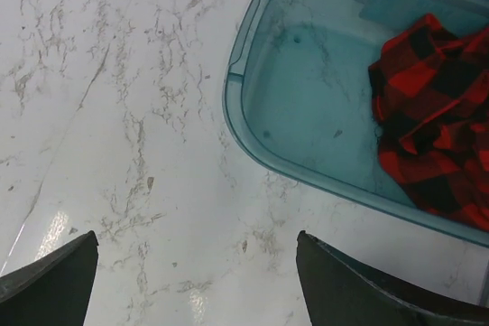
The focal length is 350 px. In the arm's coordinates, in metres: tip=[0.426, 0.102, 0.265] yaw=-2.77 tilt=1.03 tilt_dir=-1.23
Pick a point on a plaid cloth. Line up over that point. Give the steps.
Plaid cloth: pixel (429, 77)
Going straight down, the gripper lands at: (184, 248)
Offset right in the image ≈ 0.270 m
Offset up in the image ≈ 0.186 m
Image right, in the arm's axes = (cos(yaw), sin(yaw)) = (cos(-2.77), sin(-2.77)) = (-0.932, -0.363)
Image up, in the arm's axes = (-sin(yaw), cos(yaw)) = (0.363, -0.932)
Move = offset right × image right + offset up × image up = 0.270 × (-0.932, -0.363) + 0.186 × (0.363, -0.932) = (-0.184, -0.271) m
Target = tip + move = (0.426, 0.102) + (-0.184, -0.271) = (0.242, -0.169) m
Distance to move = √((-0.184)² + (-0.271)²) = 0.328 m
Already lined up (within 0.02 m)? 0.328 ≥ 0.02, so no
